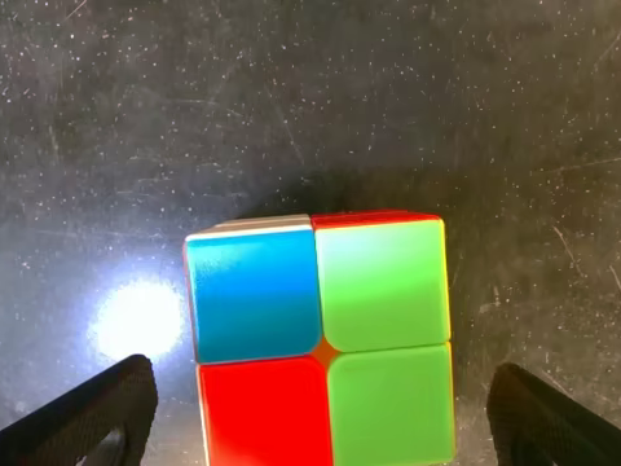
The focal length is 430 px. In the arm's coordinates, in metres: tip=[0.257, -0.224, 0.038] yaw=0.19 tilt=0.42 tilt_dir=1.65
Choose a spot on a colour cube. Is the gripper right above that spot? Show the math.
Colour cube: pixel (318, 343)
Spot straight below the gripper: (323, 367)
Offset right in the picture ≈ -0.003 m
Offset up in the picture ≈ 0.012 m
Picture right, in the arm's axes = (cos(yaw), sin(yaw)) = (cos(0.19), sin(0.19)) = (0.982, 0.189)
Picture up, in the arm's axes = (-sin(yaw), cos(yaw)) = (-0.189, 0.982)
Move = offset right × picture right + offset up × picture up = -0.003 × (0.982, 0.189) + 0.012 × (-0.189, 0.982) = (-0.005, 0.011) m
New position = tip + move = (0.257, -0.224) + (-0.005, 0.011) = (0.252, -0.213) m
Distance to move = √((-0.005)² + 0.011²) = 0.012 m
Lined up (within 0.02 m)? 0.012 < 0.02, so yes
